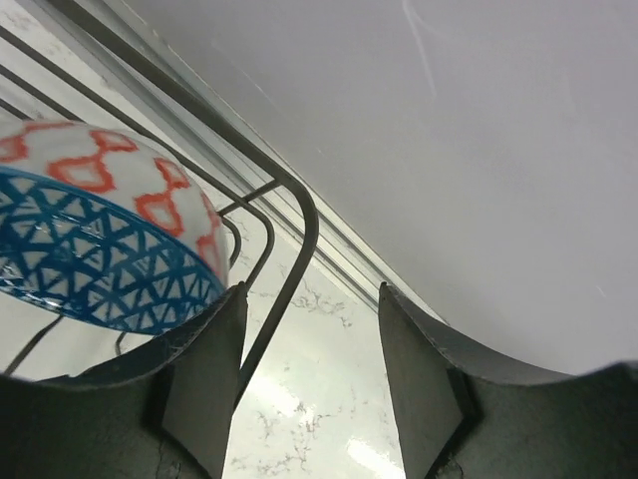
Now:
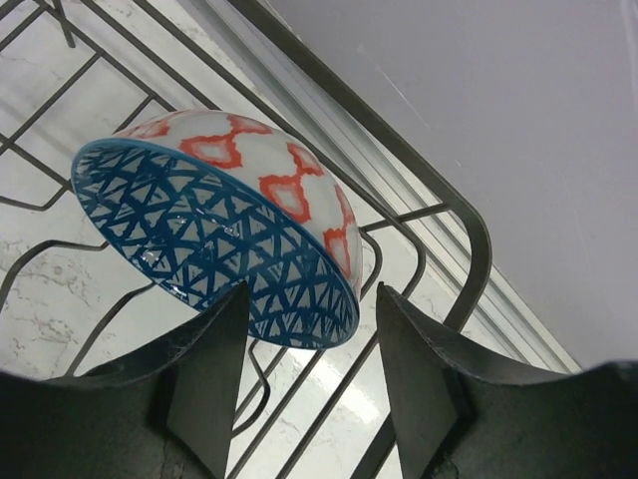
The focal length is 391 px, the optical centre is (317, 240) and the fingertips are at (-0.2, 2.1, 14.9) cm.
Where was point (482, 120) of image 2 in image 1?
[328, 108]
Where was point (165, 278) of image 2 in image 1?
[15, 285]
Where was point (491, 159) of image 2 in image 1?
[342, 143]
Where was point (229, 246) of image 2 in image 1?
[88, 245]
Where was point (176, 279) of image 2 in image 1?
[29, 285]
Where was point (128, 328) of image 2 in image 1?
out of view
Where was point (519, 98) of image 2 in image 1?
[352, 87]
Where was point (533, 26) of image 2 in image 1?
[349, 23]
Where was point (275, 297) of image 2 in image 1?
[144, 291]
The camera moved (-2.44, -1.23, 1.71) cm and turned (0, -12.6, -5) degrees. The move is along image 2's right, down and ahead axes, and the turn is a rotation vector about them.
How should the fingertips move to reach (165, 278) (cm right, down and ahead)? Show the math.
In image 1: (15, 285)
Lens distortion: too large to triangulate
Depth ~ 19.0 cm
Right of the camera = (x - centre x) * depth / focal length = (165 - 317) * 19.0 / 391 = -7.4 cm
Down from the camera = (y - centre y) * depth / focal length = (278 - 240) * 19.0 / 391 = 1.8 cm
From the fingertips = (right, down, depth) - fingertips = (-7.4, 1.8, 19.0) - (-0.2, 2.1, 14.9) = (-7.2, -0.3, 4.1) cm
Would the fingertips close on that exact spot? no
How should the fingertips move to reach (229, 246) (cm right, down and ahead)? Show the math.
In image 1: (88, 245)
Lens distortion: small
With the camera's turn undone = (88, 245) rotated by (0, 12.6, 5) degrees = (192, 230)
Shift in x = 192 - 229 = -37 px
Pixels from centre = 192 - 317 = -125 px
Depth = (focal length * move right - pixels from centre * move ahead) / shift = (391 * (-2.44) - (-125) * 1.71) / (-37) = (-954.04 - (-213.75)) / (-37) = -740.29 / (-37) = 20.0 cm
Right of the camera = (x - centre x) * depth / focal length = (229 - 317) * 20.0 / 391 = -4.5 cm
Down from the camera = (y - centre y) * depth / focal length = (246 - 240) * 20.0 / 391 = 0.3 cm
From the fingertips = (right, down, depth) - fingertips = (-4.5, 0.3, 20.0) - (-0.2, 2.1, 14.9) = (-4.3, -1.8, 5.1) cm
Would the fingertips close on that exact spot? no
